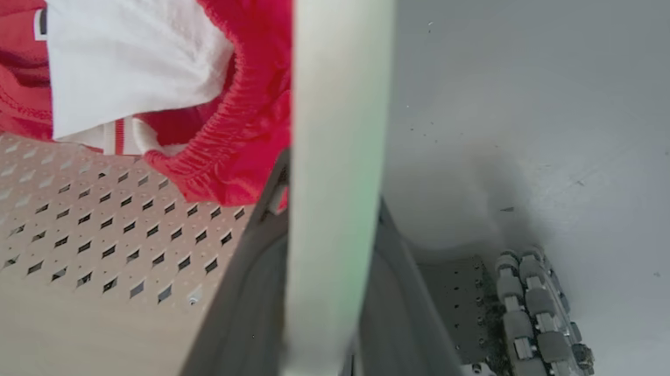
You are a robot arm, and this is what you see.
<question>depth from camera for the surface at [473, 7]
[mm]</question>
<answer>Somewhere near 396mm.</answer>
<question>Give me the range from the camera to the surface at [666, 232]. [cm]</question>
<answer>48.1cm from the camera.</answer>
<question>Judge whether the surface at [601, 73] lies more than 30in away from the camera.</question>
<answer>No.</answer>
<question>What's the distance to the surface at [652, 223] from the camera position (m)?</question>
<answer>Close to 0.478m.</answer>
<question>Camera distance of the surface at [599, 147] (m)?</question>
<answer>That's 0.441m.</answer>
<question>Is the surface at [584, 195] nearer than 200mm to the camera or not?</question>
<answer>No.</answer>
